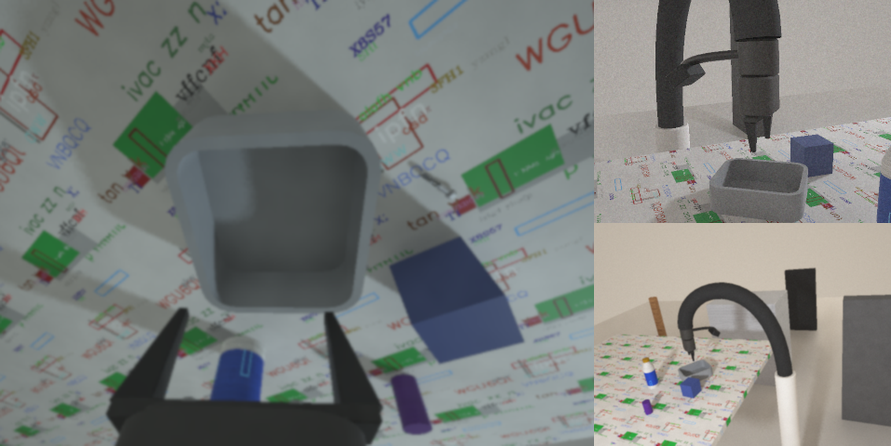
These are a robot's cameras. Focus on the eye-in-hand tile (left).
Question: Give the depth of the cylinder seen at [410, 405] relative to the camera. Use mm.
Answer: Around 322 millimetres.

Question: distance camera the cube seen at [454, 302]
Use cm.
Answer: I'd estimate 19.5 centimetres.

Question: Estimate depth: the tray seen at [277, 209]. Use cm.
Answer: Maybe 21.1 centimetres.

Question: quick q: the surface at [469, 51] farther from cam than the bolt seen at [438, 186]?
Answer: no

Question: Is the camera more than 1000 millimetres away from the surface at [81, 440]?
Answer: no

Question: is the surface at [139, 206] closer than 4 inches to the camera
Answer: no

